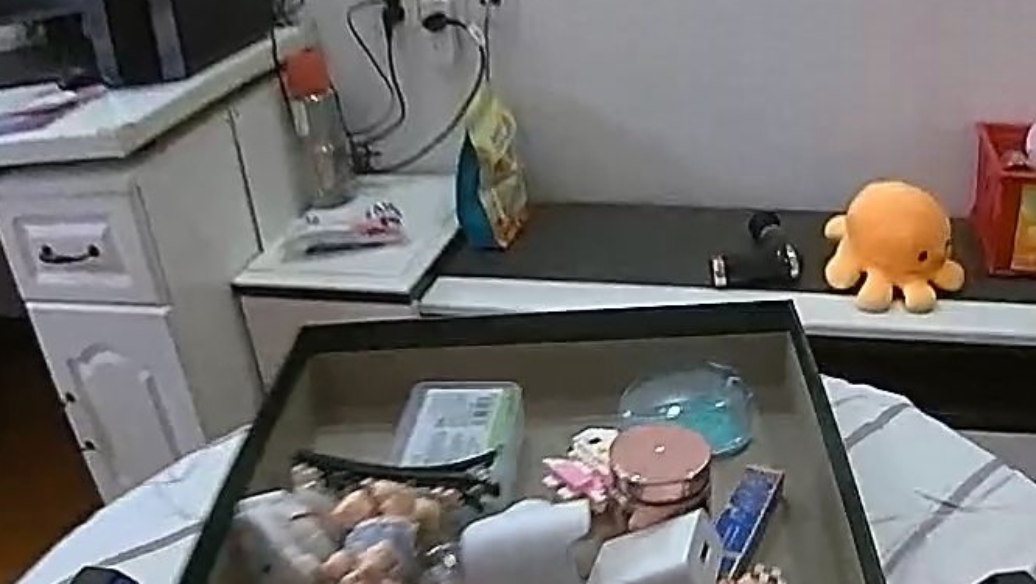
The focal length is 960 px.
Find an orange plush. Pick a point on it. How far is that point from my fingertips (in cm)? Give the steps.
Where the fingertips would meet: at (556, 574), depth: about 12.9 cm
Orange plush: at (890, 243), depth: about 120.6 cm
Ahead = object depth - fingertip depth = 120.6 - 12.9 = 107.7 cm
Right of the fingertips: about 44.8 cm
Down from the fingertips: about -12.3 cm
Distance = sqrt(ahead^2 + right^2 + down^2) = sqrt(107.7^2 + 44.8^2 + (-12.3)^2) = 117.3 cm
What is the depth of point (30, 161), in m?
1.186
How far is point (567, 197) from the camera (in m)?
1.616
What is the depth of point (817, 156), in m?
1.474
